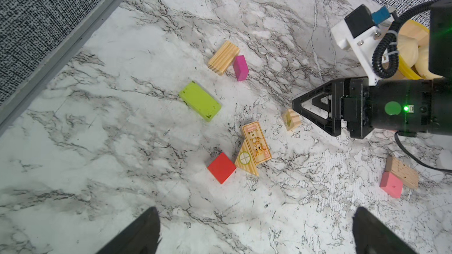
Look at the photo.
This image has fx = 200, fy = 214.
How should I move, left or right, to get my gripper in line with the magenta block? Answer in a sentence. The side of the gripper that the magenta block is on is the left.
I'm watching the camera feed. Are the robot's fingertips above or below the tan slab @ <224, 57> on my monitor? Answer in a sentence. In the picture, the robot's fingertips are below the tan slab @ <224, 57>.
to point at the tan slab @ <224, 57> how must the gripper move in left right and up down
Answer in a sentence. Pointing the fingers straight at the tan slab @ <224, 57> calls for a shift of 4.9 centimeters left and 0.6 centimeters up.
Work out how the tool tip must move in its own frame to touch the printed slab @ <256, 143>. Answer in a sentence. The hand-frame displacement from the fingertips to the printed slab @ <256, 143> is 0.6 centimeters right, 9.6 centimeters down and 18.6 centimeters forward.
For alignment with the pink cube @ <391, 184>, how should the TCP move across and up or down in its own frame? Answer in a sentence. In the gripper's frame, pointing the fingers straight at the pink cube @ <391, 184> calls for a shift of 24.2 centimeters right and 18.0 centimeters down.
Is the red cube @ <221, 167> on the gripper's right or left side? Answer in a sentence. To bring the tool in line with the red cube @ <221, 167>, nudge it left.
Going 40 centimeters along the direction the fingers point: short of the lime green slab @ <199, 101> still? no
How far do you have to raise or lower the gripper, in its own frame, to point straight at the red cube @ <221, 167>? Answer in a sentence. The gripper's vertical error to the red cube @ <221, 167>, expressed in its own frame, is 10.9 centimeters down.
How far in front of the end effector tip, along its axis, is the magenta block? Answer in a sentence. For the fingertips to be even with the magenta block, the arm must advance 25.6 centimeters.
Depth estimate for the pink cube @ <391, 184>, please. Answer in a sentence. Along the camera's viewing axis, the pink cube @ <391, 184> is 34.3 centimeters out.
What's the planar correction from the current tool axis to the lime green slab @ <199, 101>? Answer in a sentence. To center the lime green slab @ <199, 101> on the tool axis, the gripper moves 8.1 centimeters left and 4.1 centimeters down.
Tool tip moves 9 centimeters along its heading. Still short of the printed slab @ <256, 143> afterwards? yes
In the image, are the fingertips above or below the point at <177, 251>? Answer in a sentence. In the image, the fingertips are above the point at <177, 251>.
